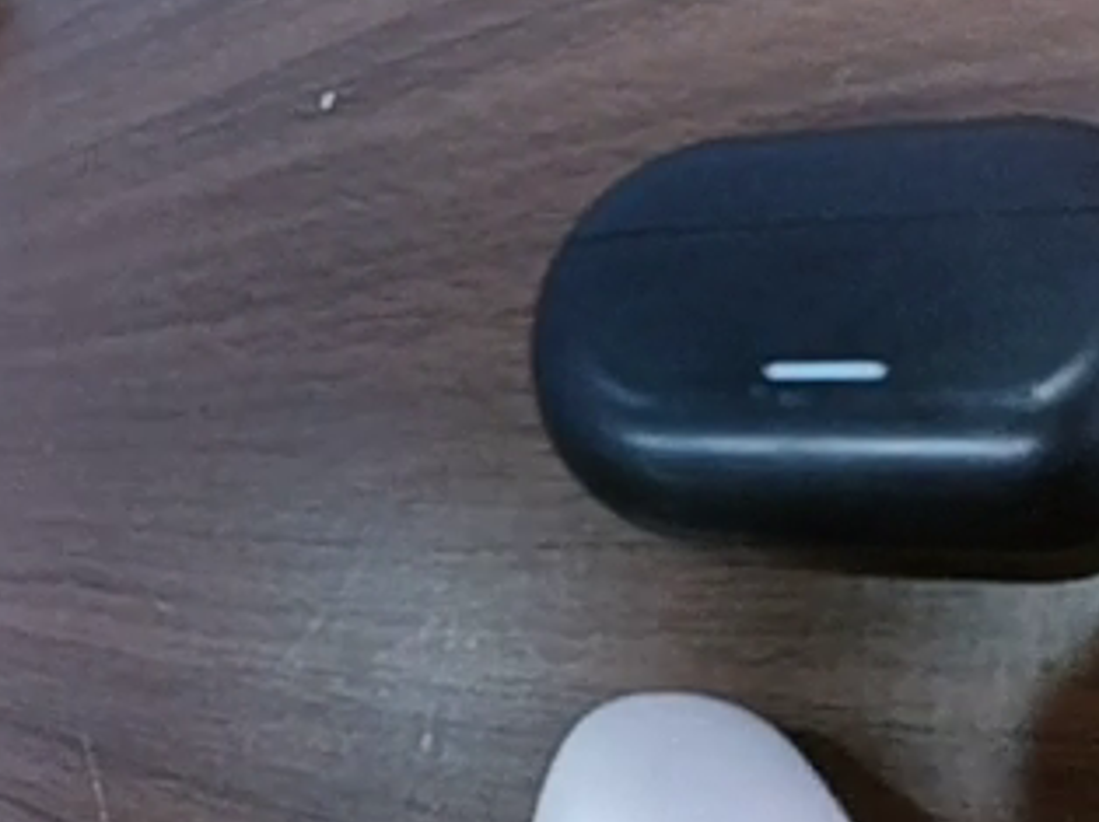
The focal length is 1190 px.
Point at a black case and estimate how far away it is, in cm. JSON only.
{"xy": [946, 344], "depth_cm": 9.1}
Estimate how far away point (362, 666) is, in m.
0.137
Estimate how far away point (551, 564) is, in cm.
12.9
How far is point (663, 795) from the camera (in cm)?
8.1
